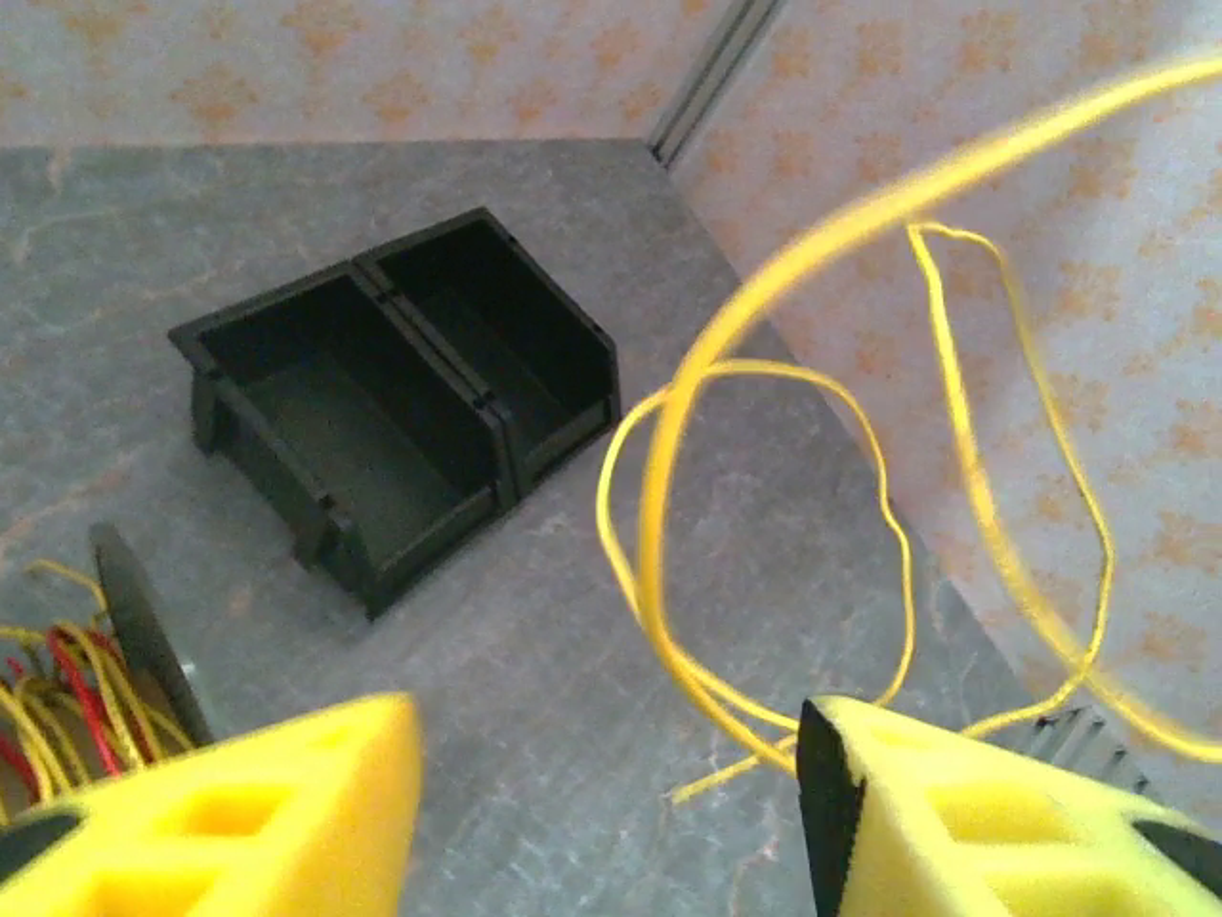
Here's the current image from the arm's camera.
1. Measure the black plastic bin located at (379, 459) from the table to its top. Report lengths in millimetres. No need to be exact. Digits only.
79
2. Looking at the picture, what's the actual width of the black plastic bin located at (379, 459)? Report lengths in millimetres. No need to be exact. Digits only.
127
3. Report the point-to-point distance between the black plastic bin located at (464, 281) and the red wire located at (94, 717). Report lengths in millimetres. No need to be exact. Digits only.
417
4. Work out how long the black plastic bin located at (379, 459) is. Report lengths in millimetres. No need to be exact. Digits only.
179
